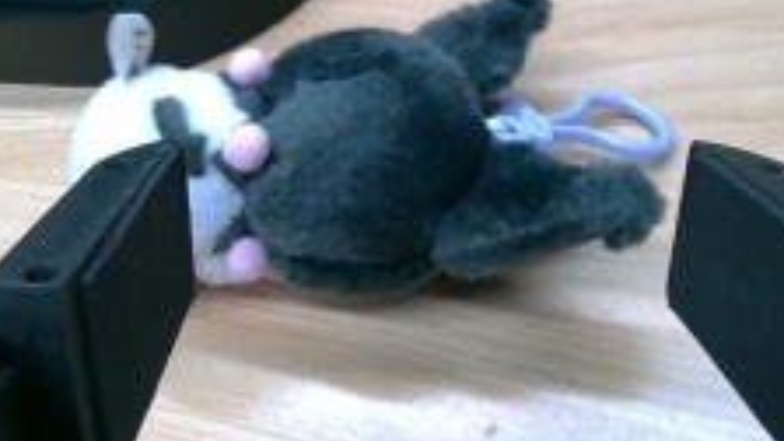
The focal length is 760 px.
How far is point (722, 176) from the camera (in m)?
0.090
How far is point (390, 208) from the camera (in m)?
0.158
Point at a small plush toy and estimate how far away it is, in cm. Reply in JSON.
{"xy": [369, 190], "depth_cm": 15.6}
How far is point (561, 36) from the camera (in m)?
0.243
